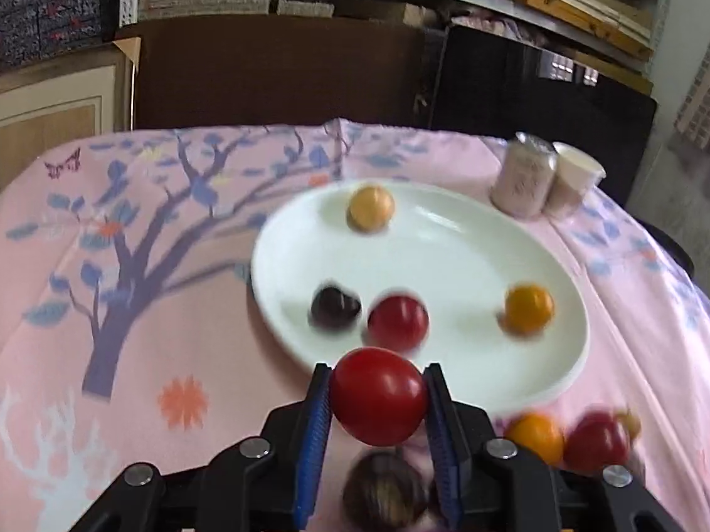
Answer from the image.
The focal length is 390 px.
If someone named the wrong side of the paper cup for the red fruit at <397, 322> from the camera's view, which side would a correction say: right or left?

Left.

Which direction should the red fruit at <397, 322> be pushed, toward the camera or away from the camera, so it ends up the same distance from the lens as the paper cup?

Away from the camera.

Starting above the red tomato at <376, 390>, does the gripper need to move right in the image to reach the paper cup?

Yes.

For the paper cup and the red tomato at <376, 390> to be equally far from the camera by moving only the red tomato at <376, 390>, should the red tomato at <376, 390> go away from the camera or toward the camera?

Away from the camera.

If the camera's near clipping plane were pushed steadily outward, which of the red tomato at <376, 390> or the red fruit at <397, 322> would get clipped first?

The red tomato.

